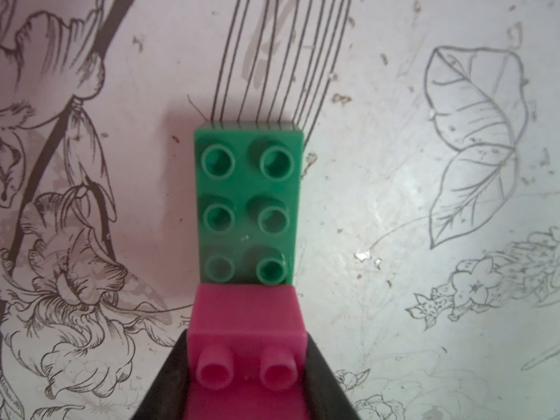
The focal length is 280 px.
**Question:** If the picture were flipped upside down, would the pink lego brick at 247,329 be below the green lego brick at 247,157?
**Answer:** no

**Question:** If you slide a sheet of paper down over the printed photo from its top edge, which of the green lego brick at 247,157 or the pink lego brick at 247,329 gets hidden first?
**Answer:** the green lego brick

